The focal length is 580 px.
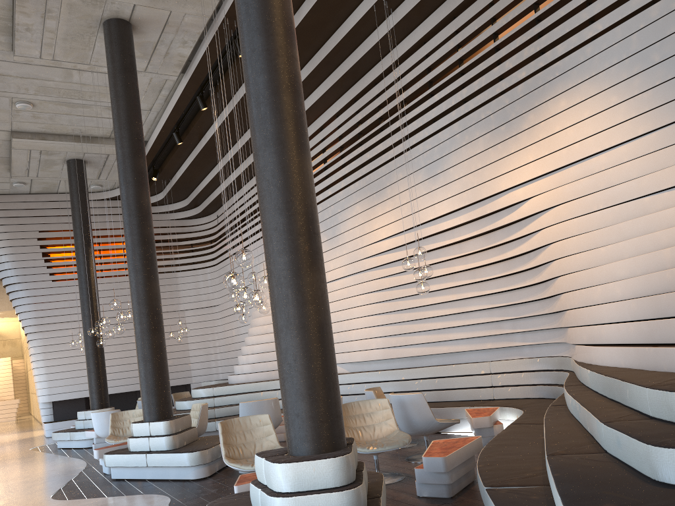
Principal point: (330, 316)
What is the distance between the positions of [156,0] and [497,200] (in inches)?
196

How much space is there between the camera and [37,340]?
48.5 feet

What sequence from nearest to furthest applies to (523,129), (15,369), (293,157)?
(293,157) → (523,129) → (15,369)

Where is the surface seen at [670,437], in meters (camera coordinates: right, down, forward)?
(1.57, 0.56, 2.68)

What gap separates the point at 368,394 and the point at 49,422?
1110 cm

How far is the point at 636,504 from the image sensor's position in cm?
236

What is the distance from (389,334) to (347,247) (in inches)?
65.0

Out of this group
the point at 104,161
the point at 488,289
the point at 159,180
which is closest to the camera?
the point at 488,289

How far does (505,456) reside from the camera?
173 inches

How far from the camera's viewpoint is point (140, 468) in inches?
286

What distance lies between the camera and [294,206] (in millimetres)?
3600

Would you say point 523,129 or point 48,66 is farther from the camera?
point 48,66

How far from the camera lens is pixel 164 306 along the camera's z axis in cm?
1550

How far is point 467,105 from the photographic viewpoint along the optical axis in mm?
6968

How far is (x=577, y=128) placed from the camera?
5701 mm

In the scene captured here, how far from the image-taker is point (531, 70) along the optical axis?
20.1ft

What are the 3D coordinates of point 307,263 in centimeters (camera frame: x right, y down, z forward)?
(-14, -33, 359)

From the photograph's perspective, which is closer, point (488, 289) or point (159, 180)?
point (488, 289)

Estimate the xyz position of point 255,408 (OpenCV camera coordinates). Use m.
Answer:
(-1.05, 1.29, 8.06)

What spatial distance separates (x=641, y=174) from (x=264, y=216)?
359 centimetres

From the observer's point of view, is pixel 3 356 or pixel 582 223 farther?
pixel 3 356

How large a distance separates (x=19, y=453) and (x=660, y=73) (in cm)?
1258

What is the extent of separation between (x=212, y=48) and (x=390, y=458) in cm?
637
